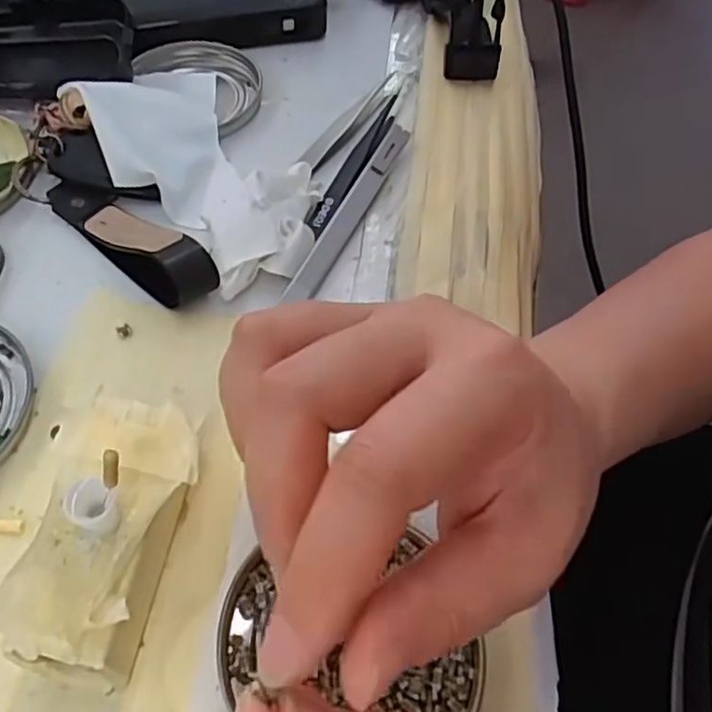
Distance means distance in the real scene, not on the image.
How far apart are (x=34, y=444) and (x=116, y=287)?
0.075 m

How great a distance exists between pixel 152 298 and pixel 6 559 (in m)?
0.114

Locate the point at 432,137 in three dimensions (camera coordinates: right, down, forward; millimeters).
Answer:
(41, -116, 350)

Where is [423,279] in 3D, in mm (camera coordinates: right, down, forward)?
(29, -35, 298)

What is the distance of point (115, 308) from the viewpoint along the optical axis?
0.928 feet

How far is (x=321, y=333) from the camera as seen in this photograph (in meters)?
0.159

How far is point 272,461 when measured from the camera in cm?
14.4

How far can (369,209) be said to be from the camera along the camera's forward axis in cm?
31.9

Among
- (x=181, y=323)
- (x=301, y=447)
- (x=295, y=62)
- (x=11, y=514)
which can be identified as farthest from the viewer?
(x=295, y=62)

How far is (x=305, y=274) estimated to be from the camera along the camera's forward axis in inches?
11.50

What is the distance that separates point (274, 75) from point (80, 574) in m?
0.287

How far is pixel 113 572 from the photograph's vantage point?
7.76 inches

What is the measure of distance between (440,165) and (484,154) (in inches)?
0.96

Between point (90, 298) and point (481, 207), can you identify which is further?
point (481, 207)

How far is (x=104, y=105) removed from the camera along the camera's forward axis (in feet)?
1.033

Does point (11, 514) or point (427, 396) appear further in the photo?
point (11, 514)

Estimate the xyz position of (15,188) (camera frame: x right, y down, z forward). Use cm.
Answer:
(-16.2, -8.0, 30.3)

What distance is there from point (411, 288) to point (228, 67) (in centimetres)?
19.1

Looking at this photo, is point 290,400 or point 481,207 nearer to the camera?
point 290,400

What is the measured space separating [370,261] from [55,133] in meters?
0.165

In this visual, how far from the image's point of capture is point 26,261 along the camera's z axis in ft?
0.968

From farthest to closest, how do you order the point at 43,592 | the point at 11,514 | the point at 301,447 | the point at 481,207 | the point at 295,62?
the point at 295,62 > the point at 481,207 > the point at 11,514 > the point at 43,592 > the point at 301,447

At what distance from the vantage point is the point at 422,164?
33.5 cm
